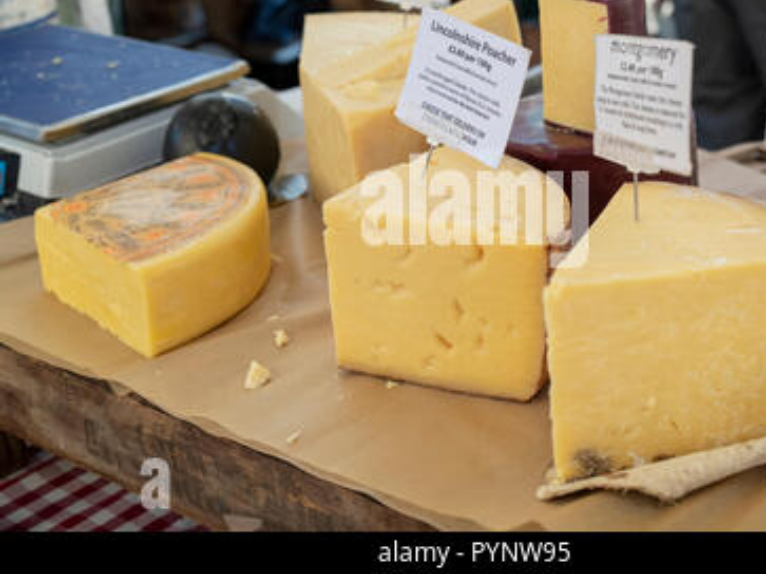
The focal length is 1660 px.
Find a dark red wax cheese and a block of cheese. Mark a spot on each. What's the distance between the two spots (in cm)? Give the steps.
Dark red wax cheese: pixel (575, 155), depth ≈ 114.2 cm
Block of cheese: pixel (688, 330), depth ≈ 95.7 cm
Offset in the image plane ≈ 12.3 cm
Depth offset = 114.2 - 95.7 = 18.5 cm
Total distance = √(offset in the image plane² + depth offset²) = √(12.3² + 18.5²) = 22.2 cm
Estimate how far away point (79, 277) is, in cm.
116.1
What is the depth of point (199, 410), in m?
1.04
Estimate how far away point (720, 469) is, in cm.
94.8
